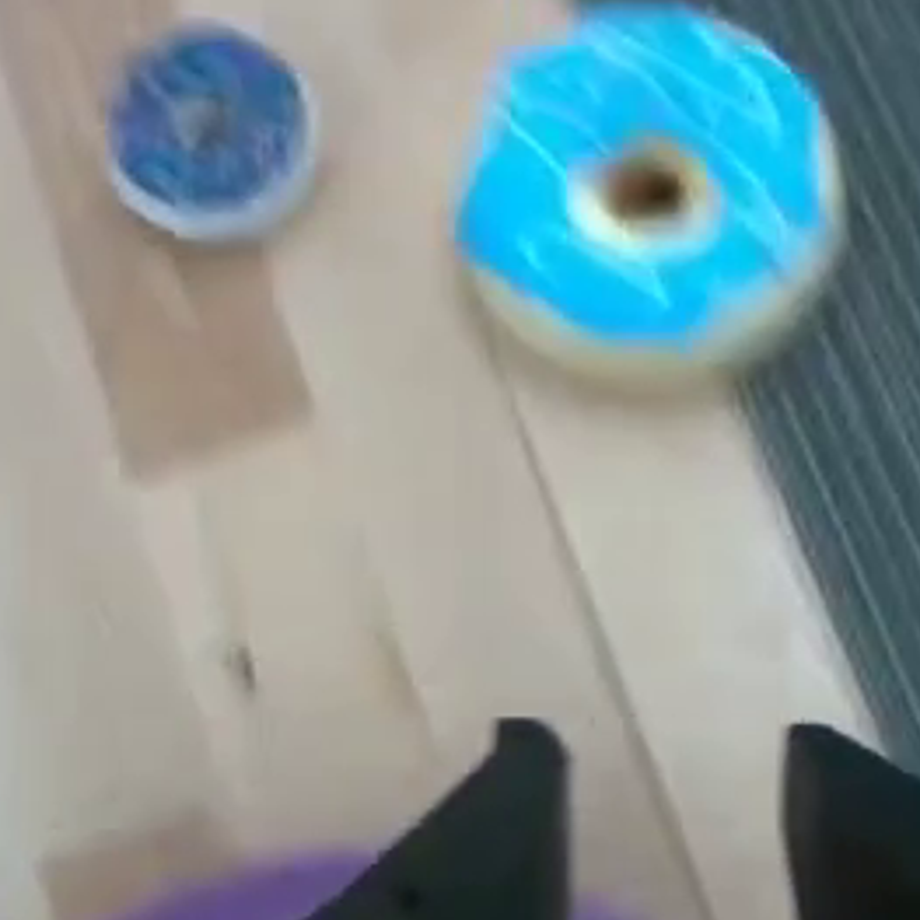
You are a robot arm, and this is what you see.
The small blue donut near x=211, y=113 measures 4.6 centimetres across.
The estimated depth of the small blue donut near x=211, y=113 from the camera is 25.6 centimetres.
